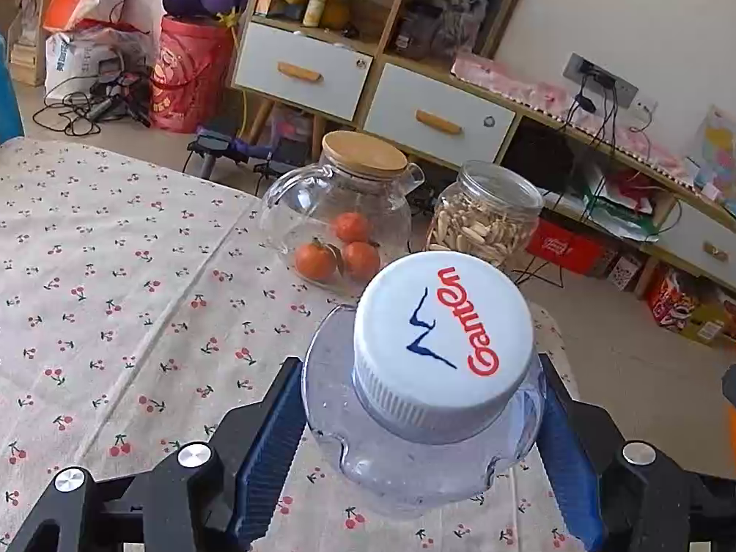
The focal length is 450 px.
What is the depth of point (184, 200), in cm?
44.9
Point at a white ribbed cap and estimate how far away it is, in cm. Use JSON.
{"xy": [444, 344], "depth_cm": 8.5}
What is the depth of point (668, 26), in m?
1.17
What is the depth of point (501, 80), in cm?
114.5
